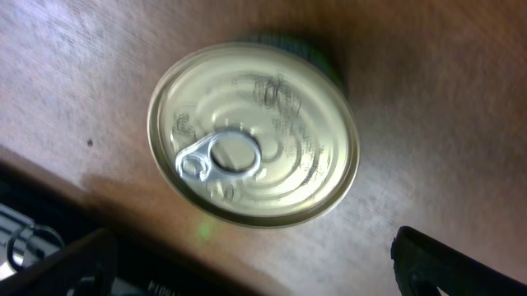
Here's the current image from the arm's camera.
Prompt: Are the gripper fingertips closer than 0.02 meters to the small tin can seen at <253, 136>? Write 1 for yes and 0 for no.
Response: 0

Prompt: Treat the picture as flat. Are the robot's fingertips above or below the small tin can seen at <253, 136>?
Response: below

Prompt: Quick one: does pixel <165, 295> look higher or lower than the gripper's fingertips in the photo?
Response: lower

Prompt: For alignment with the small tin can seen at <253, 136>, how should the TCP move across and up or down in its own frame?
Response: 0.003 meters to the left, 0.036 meters up

